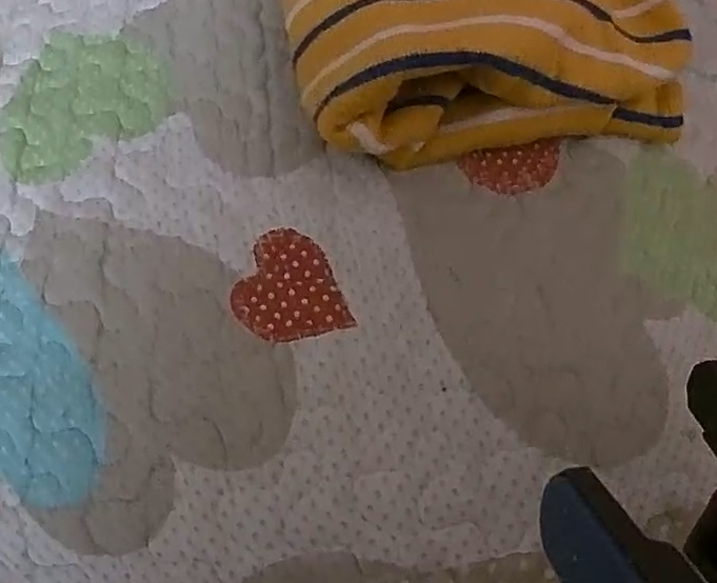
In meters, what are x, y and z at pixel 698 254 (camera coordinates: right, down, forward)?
(0.155, -0.016, 0.265)

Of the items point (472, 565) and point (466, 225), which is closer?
point (472, 565)

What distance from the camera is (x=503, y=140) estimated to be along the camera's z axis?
10.62 inches

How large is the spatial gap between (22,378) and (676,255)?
270 mm

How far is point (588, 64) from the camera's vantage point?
24.9cm

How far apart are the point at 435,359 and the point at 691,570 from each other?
0.498ft

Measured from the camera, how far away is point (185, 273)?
0.759 ft

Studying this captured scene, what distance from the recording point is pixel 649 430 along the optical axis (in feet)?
0.737

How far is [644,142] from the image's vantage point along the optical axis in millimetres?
293

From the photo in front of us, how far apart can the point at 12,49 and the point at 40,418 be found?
19.8 cm

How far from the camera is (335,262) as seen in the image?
241mm

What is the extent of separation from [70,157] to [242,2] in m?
0.122

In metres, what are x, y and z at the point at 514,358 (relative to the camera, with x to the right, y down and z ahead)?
(0.057, 0.024, 0.230)

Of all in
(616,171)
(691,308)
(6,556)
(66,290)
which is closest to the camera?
(6,556)

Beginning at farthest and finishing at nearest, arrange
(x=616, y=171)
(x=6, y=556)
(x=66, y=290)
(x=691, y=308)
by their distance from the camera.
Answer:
(x=616, y=171) > (x=691, y=308) > (x=66, y=290) > (x=6, y=556)

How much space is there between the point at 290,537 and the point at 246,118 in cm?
17.1

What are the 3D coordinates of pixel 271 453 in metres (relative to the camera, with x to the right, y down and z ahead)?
(-0.028, 0.053, 0.206)

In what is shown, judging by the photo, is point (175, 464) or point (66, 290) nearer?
point (175, 464)

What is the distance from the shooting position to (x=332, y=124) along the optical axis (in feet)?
0.751

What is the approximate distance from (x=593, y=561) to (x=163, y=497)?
0.148 metres

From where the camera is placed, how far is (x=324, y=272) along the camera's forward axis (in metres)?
0.237

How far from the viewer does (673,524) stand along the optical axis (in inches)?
8.25

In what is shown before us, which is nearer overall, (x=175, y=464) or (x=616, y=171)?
(x=175, y=464)
